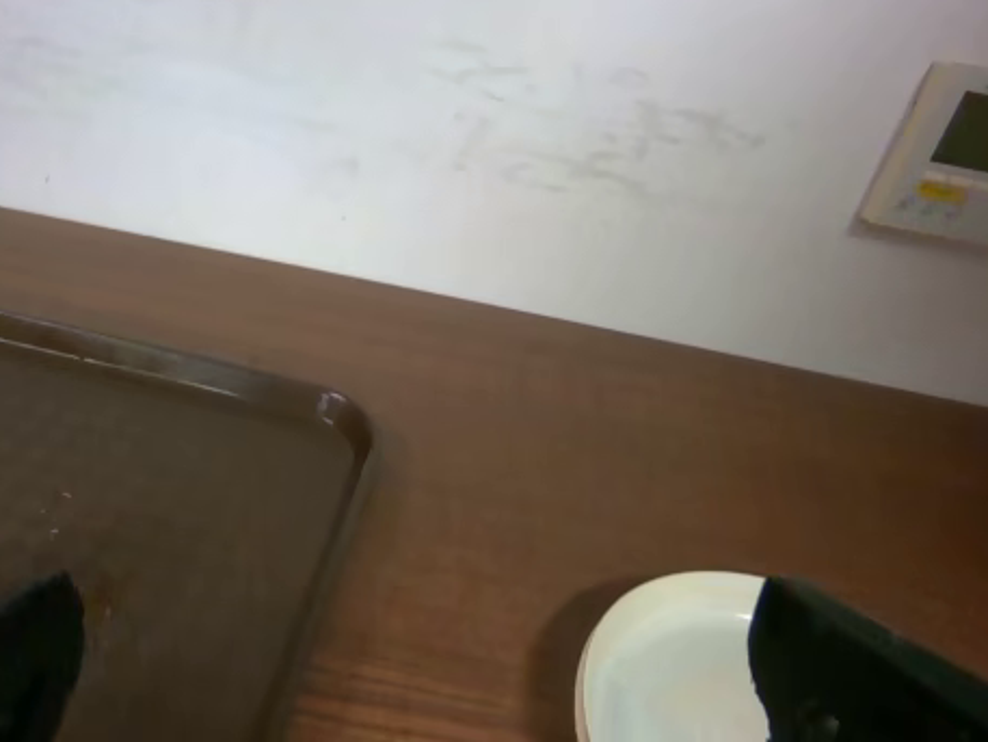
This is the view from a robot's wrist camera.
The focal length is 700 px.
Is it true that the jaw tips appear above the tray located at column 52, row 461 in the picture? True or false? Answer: false
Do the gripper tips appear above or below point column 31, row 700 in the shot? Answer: above
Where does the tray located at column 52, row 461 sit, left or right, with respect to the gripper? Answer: left
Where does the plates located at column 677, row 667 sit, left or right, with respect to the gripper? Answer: right
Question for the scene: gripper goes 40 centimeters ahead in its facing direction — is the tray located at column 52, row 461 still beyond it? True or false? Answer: false
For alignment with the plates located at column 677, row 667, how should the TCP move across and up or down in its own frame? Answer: 0.116 meters to the right and 0.185 meters down
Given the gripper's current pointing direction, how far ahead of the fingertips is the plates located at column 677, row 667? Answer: 0.152 meters
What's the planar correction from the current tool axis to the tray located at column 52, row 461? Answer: 0.187 meters to the left and 0.131 meters down
